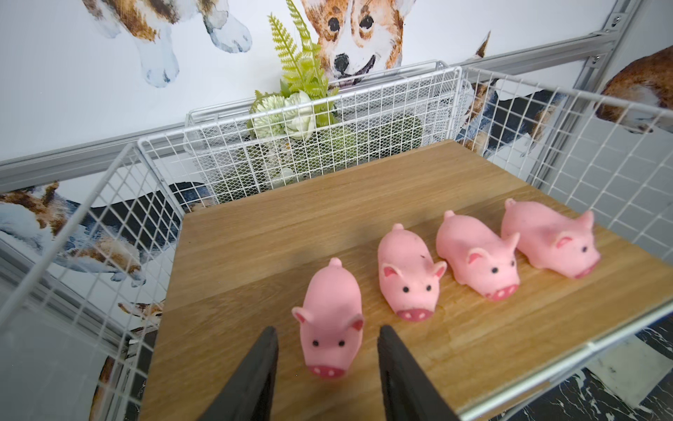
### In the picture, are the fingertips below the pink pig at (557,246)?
yes

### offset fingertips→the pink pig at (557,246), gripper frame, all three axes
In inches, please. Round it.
right by 5; up by 1; forward by 2

